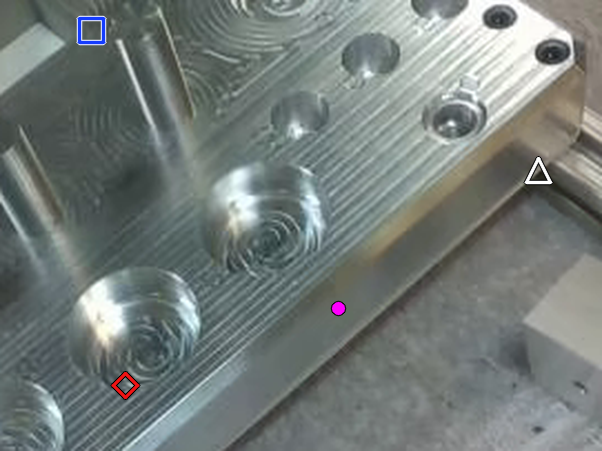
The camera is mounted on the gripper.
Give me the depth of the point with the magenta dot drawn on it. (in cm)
40.6
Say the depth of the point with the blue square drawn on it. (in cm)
46.0
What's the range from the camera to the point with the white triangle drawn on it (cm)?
44.3
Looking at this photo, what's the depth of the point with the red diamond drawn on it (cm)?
38.6
